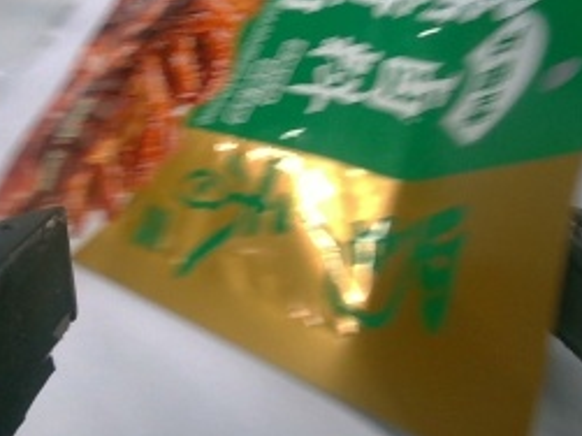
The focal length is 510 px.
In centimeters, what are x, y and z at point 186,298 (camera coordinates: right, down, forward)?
(-3.2, 2.5, 15.5)

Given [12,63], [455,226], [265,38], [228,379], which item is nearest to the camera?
[455,226]

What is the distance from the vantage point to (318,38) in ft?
0.56

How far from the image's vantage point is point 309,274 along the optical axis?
5.49 inches

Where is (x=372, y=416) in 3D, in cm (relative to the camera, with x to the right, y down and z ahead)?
(1.9, 4.7, 12.4)

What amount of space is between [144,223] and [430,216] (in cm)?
9.4

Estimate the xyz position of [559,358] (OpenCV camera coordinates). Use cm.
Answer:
(5.8, 3.0, 11.4)

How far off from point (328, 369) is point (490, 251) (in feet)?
0.16

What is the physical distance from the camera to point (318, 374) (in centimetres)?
13.1

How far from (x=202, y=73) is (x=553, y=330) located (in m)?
0.14

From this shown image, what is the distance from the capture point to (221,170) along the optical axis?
6.42 inches

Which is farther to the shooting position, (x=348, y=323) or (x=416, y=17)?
(x=416, y=17)

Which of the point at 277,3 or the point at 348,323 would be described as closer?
the point at 348,323

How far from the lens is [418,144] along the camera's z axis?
142 mm

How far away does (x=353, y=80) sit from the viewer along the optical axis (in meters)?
0.16

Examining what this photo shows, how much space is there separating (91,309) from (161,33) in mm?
117

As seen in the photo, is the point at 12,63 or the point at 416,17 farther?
the point at 12,63

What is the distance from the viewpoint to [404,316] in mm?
123

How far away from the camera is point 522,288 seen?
0.10 meters

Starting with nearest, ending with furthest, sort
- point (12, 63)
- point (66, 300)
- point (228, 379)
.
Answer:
point (66, 300) → point (228, 379) → point (12, 63)

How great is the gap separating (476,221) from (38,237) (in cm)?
9.2

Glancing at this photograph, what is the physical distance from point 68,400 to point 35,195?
3.35 inches

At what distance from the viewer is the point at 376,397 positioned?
4.80 inches
